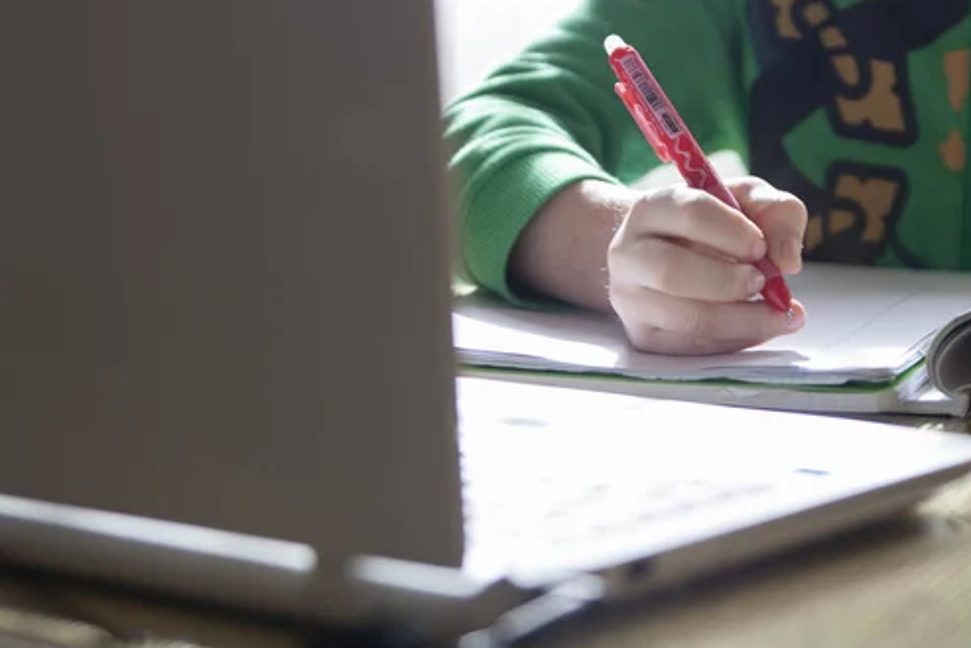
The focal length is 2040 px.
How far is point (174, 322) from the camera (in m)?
0.575
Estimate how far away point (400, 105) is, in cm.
54.4
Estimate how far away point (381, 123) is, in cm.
54.7
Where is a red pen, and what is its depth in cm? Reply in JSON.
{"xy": [678, 144], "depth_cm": 88.4}
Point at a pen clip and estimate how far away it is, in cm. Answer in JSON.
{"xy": [643, 121], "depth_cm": 90.0}
